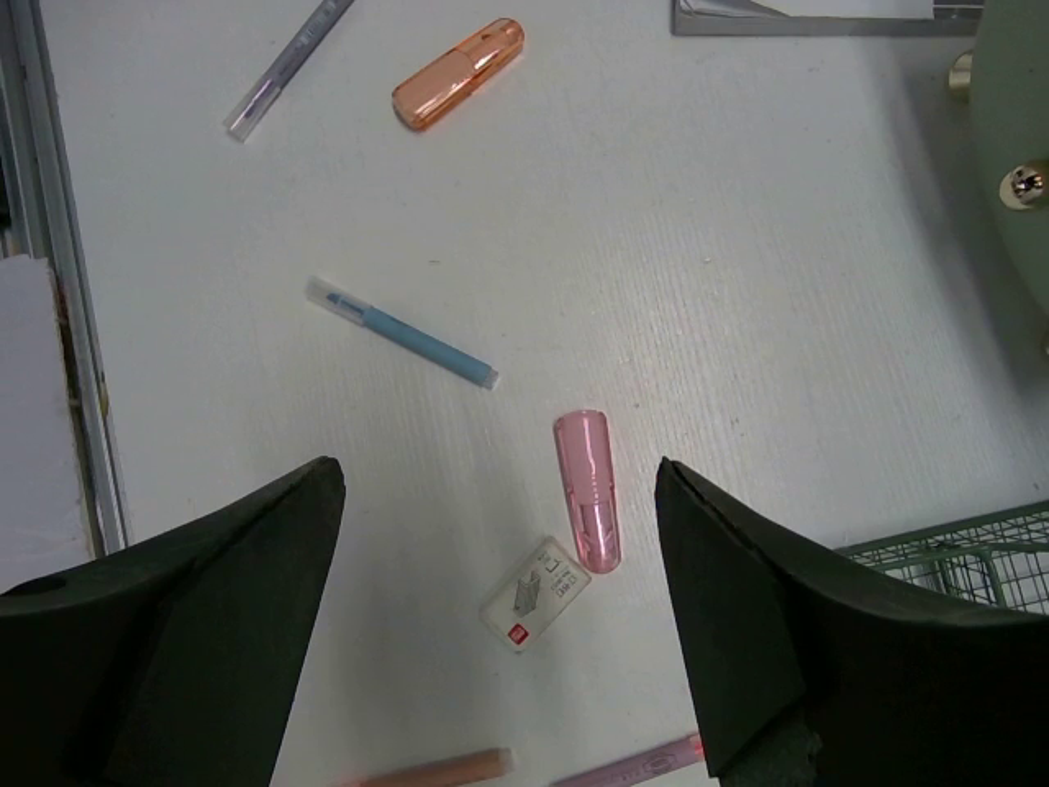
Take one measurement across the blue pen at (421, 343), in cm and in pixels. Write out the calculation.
Physical span ~ 12.2 cm
Endpoints: (308, 286), (496, 381)
Span in the image = sqrt((496 - 308)**2 + (381 - 286)**2) = 211 px
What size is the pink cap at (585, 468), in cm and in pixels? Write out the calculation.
Physical span ~ 8.6 cm
Endpoints: (578, 410), (598, 573)
Span in the image = sqrt((598 - 578)**2 + (573 - 410)**2) = 164 px
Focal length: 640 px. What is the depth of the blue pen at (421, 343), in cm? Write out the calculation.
Distance = focal length * physical span / span in the image = 640 * 12.2 / 211 = 37.0 cm
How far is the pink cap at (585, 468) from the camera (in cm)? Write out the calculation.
Distance = focal length * physical span / span in the image = 640 * 8.6 / 164 = 33.6 cm
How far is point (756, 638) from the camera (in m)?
0.09
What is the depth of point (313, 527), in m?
0.13
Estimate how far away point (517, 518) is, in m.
0.35
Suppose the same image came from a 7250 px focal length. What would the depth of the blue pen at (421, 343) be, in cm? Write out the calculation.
Distance = focal length * physical span / span in the image = 7250 * 12.2 / 211 = 419.2 cm
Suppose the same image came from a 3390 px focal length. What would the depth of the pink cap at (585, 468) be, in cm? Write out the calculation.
Distance = focal length * physical span / span in the image = 3390 * 8.6 / 164 = 177.8 cm
